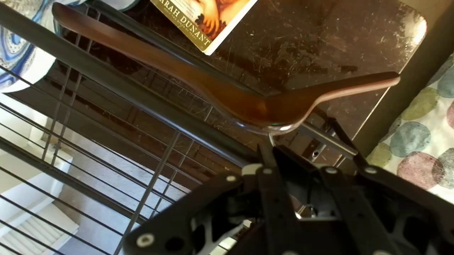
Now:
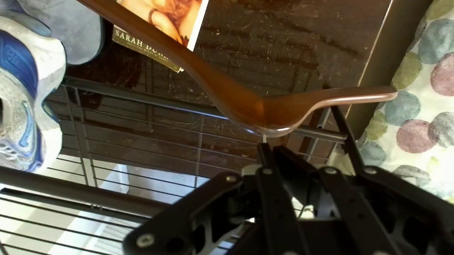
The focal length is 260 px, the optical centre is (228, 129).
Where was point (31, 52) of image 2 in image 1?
out of view
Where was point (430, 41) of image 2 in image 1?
[401, 137]
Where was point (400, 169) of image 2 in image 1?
hidden
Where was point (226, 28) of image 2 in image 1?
[261, 33]
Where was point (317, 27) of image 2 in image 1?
[341, 60]
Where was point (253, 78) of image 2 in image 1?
[267, 88]
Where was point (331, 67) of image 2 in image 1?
[341, 102]
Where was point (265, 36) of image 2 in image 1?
[293, 52]
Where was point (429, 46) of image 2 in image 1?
[400, 141]
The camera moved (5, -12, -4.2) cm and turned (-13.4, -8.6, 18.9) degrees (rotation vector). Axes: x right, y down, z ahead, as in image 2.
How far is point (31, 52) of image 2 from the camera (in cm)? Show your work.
Match in image 1: out of view, so can't triangulate
Estimated depth ≈ 29.4 cm
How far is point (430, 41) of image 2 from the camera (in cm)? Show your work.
Match in image 1: (401, 137)
Lens distortion: small
Corrected for the turn = (401, 137) rotated by (13.4, 8.6, -18.9) degrees = (455, -1)
Shift in y = -1 - 41 = -42 px
Pixels from centre = -1 - 129 = -130 px
Depth = (focal length · move down - pixels from centre · move ahead) / shift = (260 · (-12) - (-130) · (-4.2)) / (-42) = (-3120 - 546) / (-42) = -3666 / (-42) = 87.3 cm
